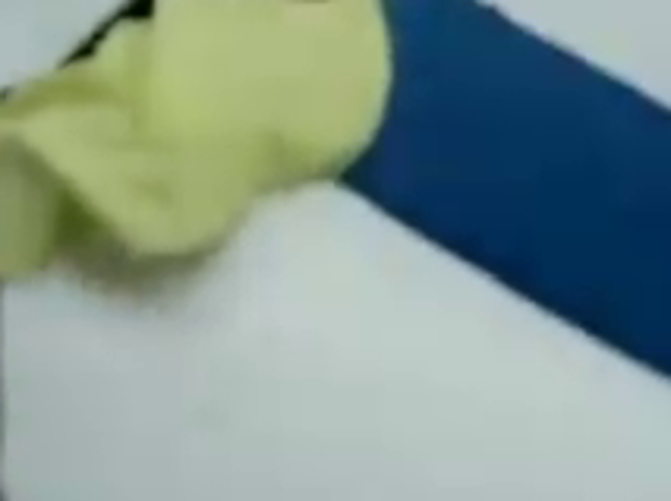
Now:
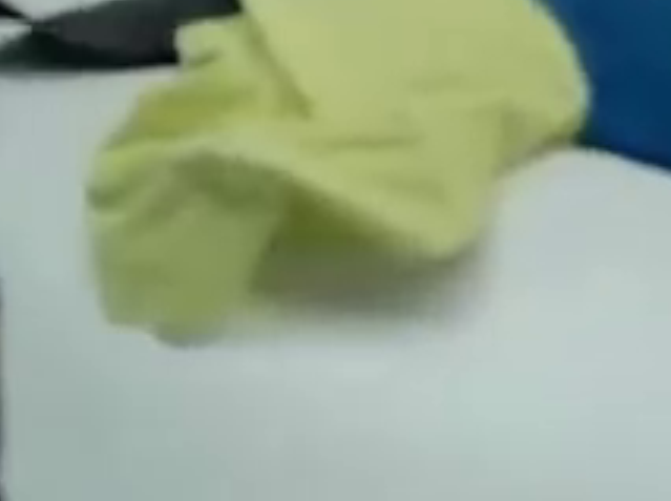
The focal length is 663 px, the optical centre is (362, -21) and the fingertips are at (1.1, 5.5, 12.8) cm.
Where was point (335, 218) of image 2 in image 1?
[85, 207]
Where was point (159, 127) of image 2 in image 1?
[11, 110]
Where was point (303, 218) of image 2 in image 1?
[69, 205]
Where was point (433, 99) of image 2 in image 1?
[223, 114]
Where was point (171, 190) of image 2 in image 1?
out of view
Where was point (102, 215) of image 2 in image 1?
out of view
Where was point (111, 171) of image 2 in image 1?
out of view
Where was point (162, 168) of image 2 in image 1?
out of view
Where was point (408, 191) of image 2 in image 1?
[145, 191]
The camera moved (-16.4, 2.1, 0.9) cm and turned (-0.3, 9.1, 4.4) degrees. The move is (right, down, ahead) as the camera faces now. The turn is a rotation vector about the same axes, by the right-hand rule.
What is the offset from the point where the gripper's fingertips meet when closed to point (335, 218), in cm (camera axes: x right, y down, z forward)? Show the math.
Same point in image 1: (85, 207)
Lens distortion: too large to triangulate
Estimated depth ≈ 26.6 cm
Right of the camera ≈ -1.1 cm
Down from the camera ≈ 10.1 cm
From the fingertips = (right, down, depth) − fingertips = (-1.1, 10.1, 26.6) − (1.1, 5.5, 12.8) = (-2.2, 4.6, 13.8) cm
Would the fingertips close on that exact spot? no
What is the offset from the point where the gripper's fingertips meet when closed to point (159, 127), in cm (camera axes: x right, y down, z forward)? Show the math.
Same point in image 1: (11, 110)
Lens distortion: too large to triangulate
Estimated depth ≈ 35.2 cm
Right of the camera ≈ -11.4 cm
Down from the camera ≈ 8.3 cm
From the fingertips = (right, down, depth) − fingertips = (-11.4, 8.3, 35.2) − (1.1, 5.5, 12.8) = (-12.5, 2.8, 22.4) cm
Would the fingertips close on that exact spot? no
